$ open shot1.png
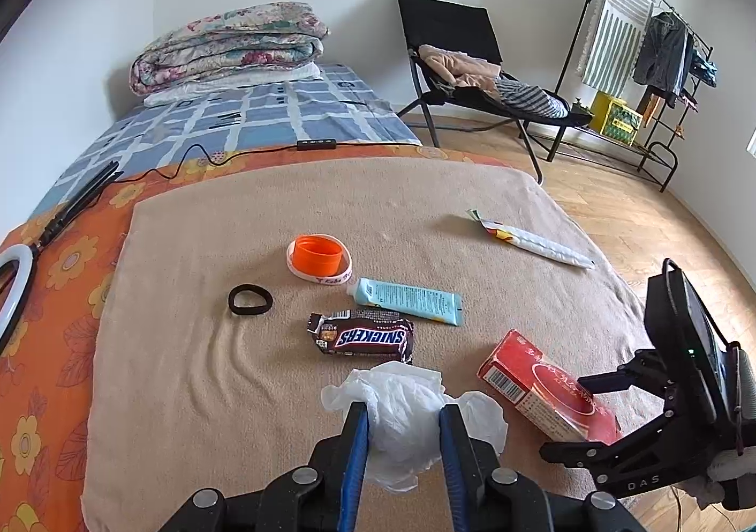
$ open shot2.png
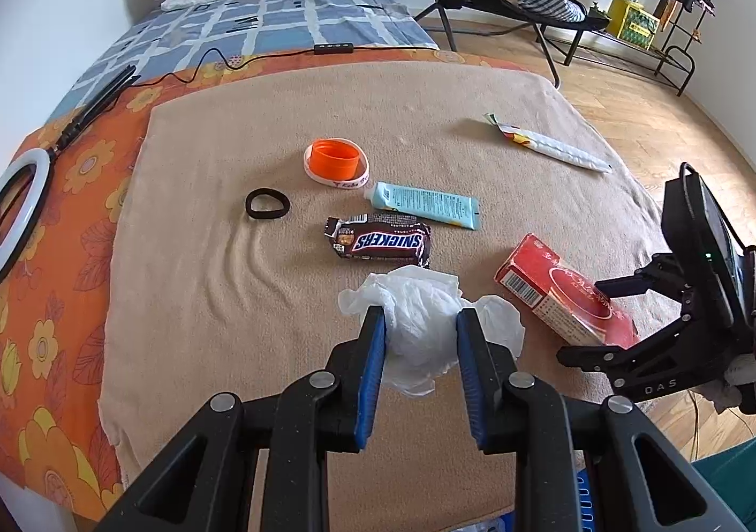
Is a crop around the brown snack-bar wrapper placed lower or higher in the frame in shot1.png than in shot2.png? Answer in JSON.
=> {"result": "lower"}
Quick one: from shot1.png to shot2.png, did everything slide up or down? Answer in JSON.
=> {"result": "up"}
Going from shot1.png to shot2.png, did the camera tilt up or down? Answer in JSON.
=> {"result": "down"}
